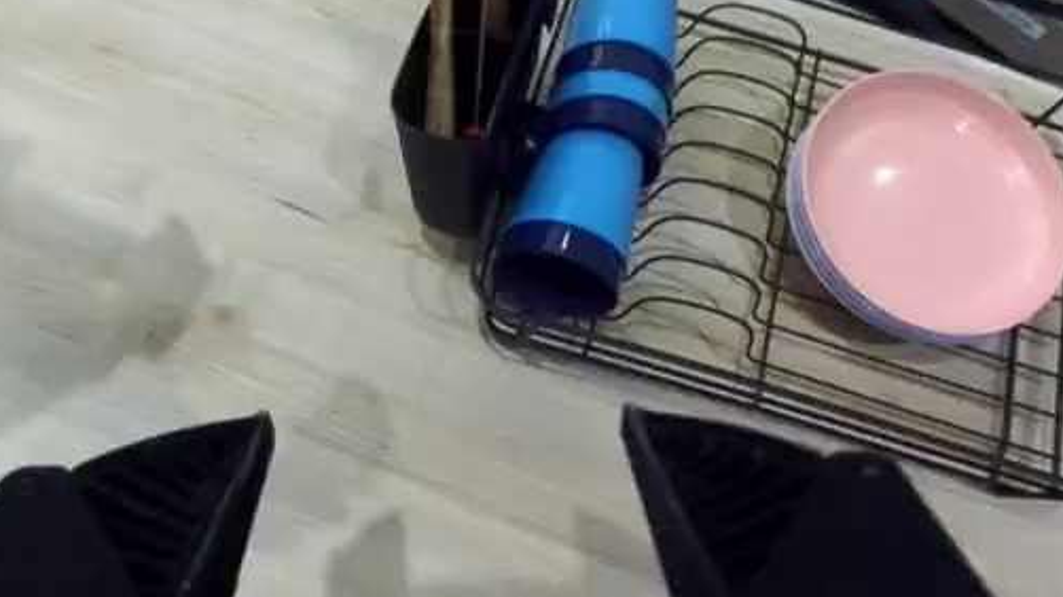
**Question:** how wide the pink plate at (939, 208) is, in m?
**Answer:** I'd say 0.176 meters.

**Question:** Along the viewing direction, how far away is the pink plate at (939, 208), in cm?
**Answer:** 50.0 centimeters, roughly.

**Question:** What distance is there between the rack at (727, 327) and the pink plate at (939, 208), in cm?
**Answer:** My estimate is 15.6 centimeters.

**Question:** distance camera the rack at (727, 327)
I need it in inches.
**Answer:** Roughly 19.9 inches.

